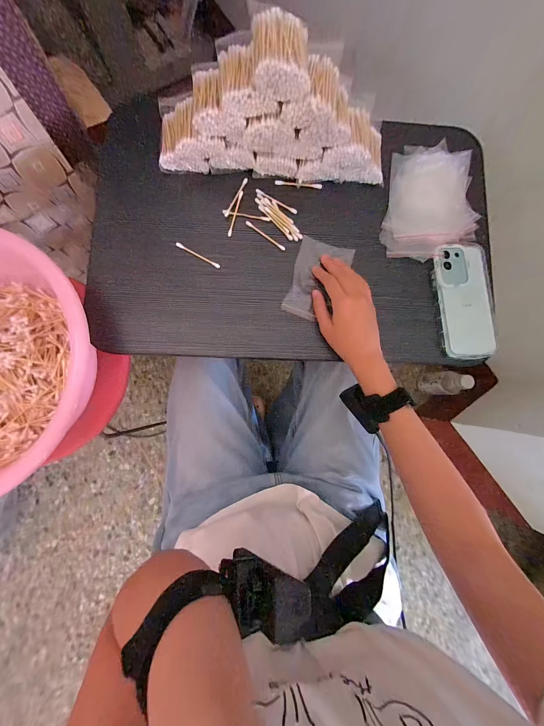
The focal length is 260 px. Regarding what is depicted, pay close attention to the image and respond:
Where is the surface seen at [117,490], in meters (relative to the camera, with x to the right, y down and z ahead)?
(-0.469, 0.388, 0.770)

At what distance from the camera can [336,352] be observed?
0.351m

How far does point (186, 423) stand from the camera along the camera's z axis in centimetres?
44.2

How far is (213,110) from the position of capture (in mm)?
315

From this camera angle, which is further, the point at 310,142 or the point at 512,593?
the point at 310,142

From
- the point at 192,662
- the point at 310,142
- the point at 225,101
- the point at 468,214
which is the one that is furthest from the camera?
the point at 468,214

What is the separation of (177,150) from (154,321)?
230mm

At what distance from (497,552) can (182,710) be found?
11.14 inches

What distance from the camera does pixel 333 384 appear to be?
467 millimetres

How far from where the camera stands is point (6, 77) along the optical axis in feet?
1.076

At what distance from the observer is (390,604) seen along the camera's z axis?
0.354m

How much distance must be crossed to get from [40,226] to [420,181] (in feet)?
2.304

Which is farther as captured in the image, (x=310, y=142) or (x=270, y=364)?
(x=270, y=364)

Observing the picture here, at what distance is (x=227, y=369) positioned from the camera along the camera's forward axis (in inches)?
18.37

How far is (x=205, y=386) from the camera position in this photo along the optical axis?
1.455ft

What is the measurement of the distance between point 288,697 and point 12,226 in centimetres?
78.3

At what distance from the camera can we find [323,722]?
16.5 cm

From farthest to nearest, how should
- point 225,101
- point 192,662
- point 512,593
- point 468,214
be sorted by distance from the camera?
point 468,214, point 225,101, point 512,593, point 192,662

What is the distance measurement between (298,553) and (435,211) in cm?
50.1

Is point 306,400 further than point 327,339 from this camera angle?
Yes

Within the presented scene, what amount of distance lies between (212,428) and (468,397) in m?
0.684

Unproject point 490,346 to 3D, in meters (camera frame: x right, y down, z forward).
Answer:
(0.307, -0.023, 0.366)

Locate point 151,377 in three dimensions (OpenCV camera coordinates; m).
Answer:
(-0.388, 0.047, 0.821)
